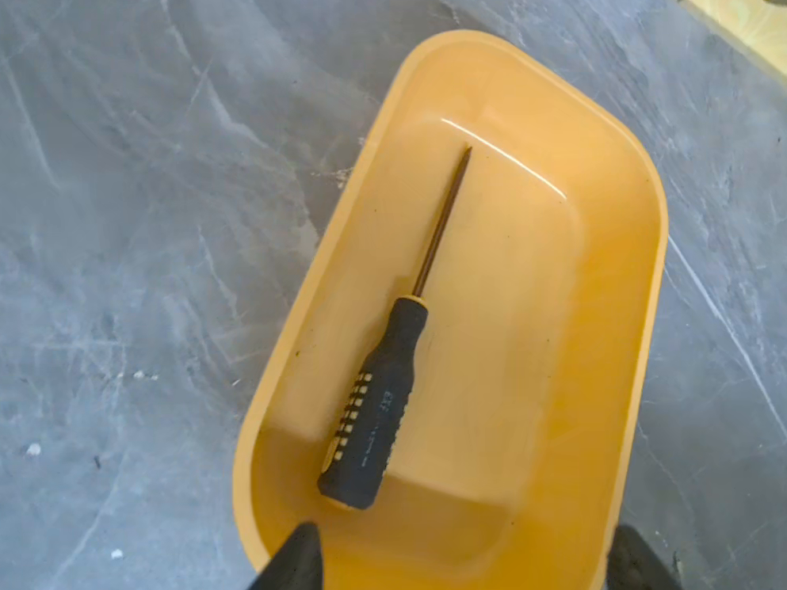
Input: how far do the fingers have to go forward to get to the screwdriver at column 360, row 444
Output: About 112 mm.
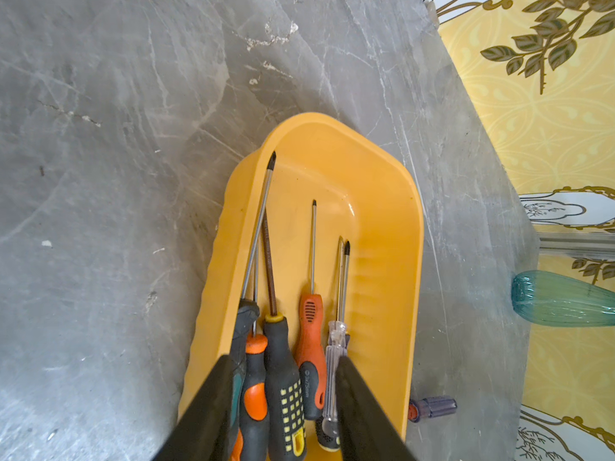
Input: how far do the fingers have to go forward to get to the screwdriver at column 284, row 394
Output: About 59 mm.
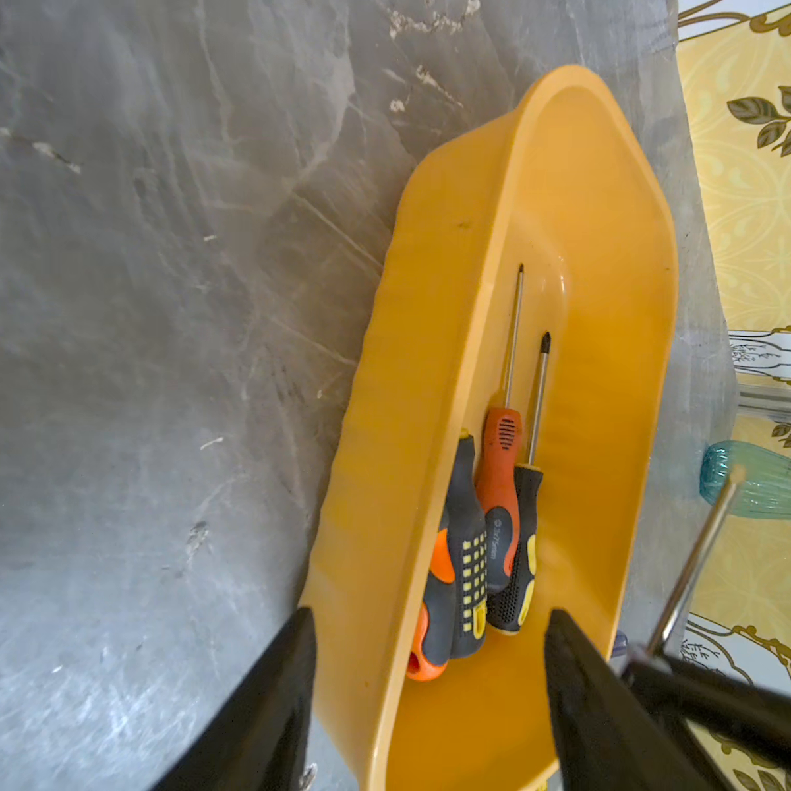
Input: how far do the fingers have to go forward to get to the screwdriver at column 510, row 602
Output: About 96 mm.
